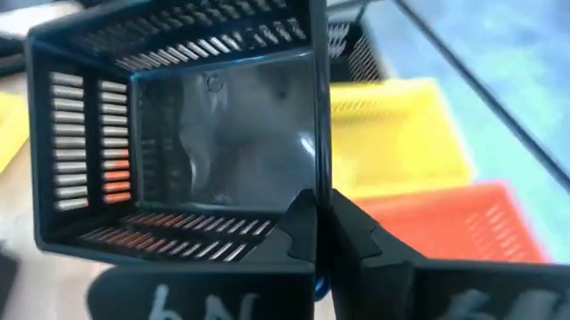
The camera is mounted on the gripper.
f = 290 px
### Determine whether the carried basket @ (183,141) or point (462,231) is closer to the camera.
the carried basket @ (183,141)

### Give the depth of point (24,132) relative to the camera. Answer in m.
0.490 m

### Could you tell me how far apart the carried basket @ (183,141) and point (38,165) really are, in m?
0.076 m

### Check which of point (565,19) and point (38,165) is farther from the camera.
point (565,19)

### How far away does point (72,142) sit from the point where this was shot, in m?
0.168 m

